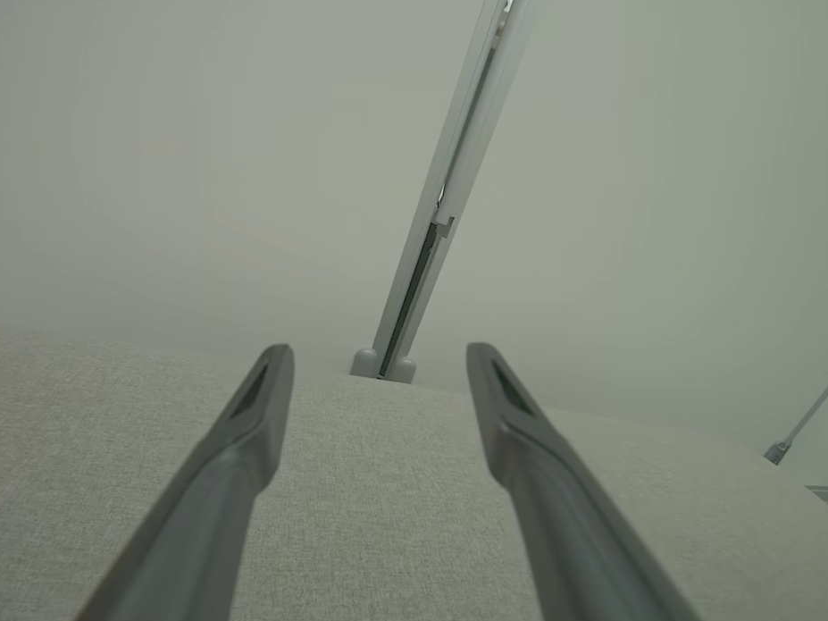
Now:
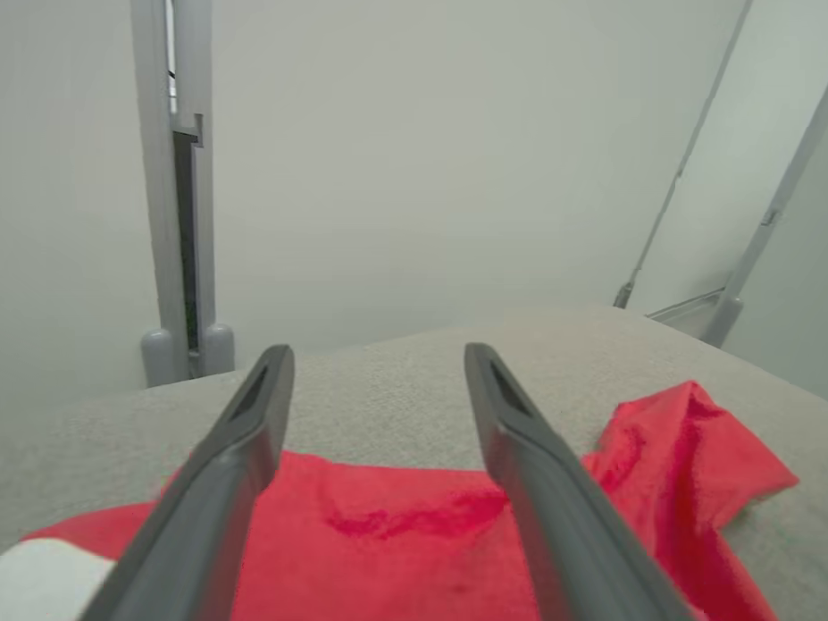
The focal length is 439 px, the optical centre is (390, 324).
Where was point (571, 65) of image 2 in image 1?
[759, 233]
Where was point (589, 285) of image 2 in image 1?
[740, 433]
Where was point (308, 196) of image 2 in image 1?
[505, 287]
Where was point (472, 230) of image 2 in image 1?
[630, 348]
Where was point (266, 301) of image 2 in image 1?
[447, 354]
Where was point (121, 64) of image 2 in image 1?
[417, 180]
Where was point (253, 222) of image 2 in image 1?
[459, 295]
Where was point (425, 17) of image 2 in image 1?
[634, 180]
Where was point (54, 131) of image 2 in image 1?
[365, 211]
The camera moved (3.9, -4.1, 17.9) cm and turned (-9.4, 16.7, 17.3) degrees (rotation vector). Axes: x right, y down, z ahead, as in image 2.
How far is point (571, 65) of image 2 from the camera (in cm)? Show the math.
Match in image 1: (759, 233)
Lens distortion: too large to triangulate
Estimated depth: about 69.6 cm
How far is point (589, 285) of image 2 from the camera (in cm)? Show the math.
Match in image 1: (740, 433)
Lens distortion: too large to triangulate
Estimated depth: about 104.8 cm
